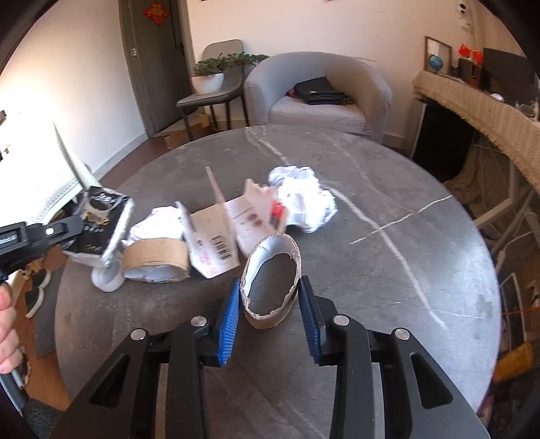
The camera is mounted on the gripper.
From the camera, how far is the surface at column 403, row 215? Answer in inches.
6.7 in or so.

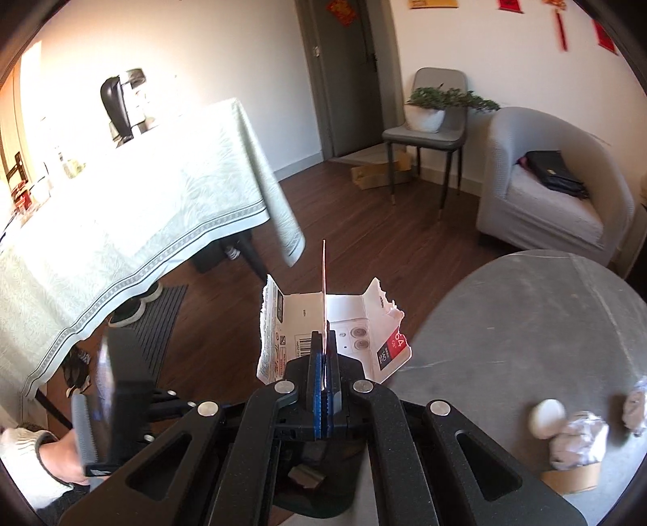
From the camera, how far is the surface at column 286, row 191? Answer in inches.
69.7 in or so.

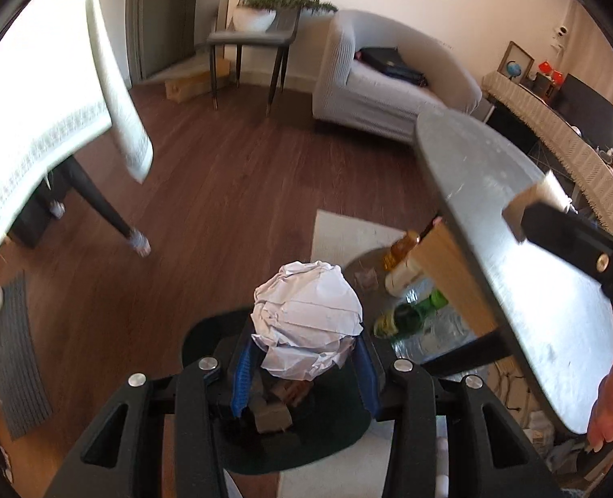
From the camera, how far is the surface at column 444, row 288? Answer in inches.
11.9 in or so.

